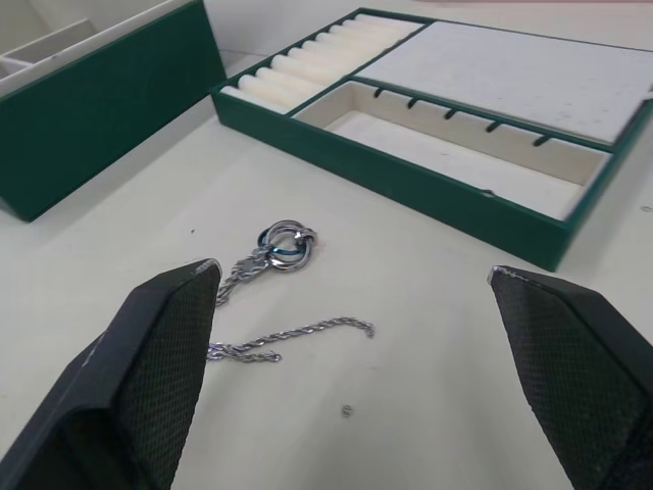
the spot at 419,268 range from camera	16cm.
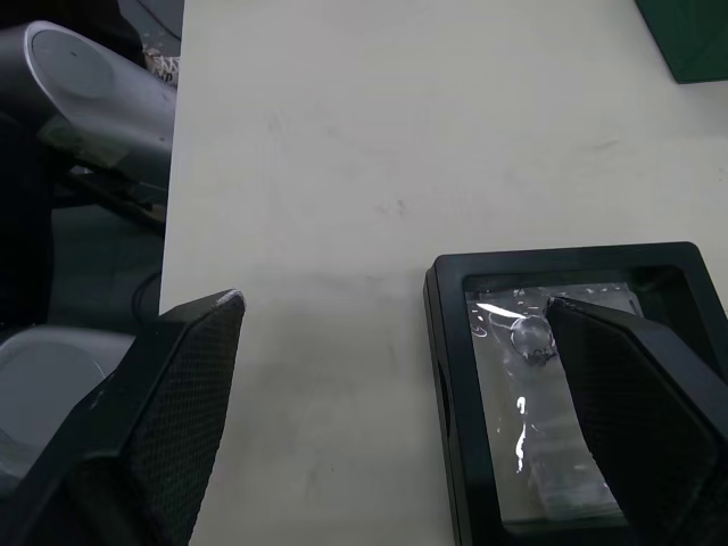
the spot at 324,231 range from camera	13cm.
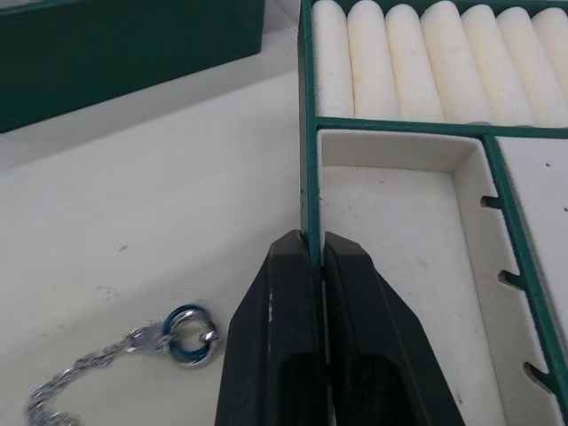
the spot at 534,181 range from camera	10cm.
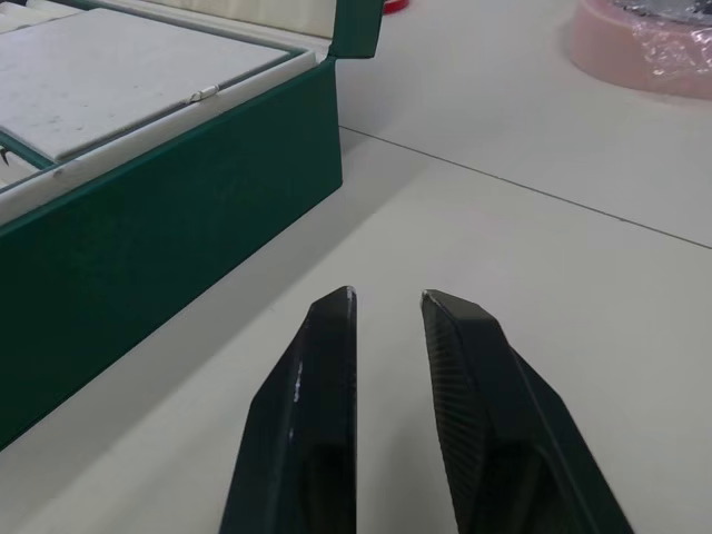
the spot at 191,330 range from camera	15cm.
